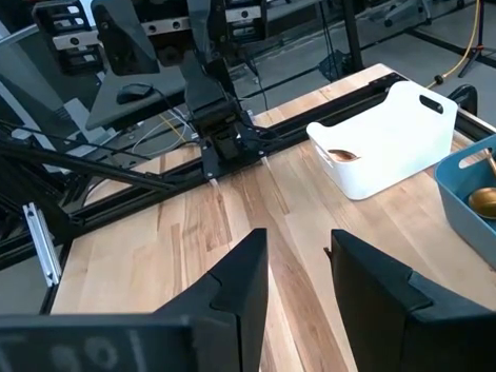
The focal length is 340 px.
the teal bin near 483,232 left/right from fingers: 19.9 cm to the right
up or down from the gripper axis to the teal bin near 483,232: down
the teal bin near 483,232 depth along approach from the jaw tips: 20.1 cm
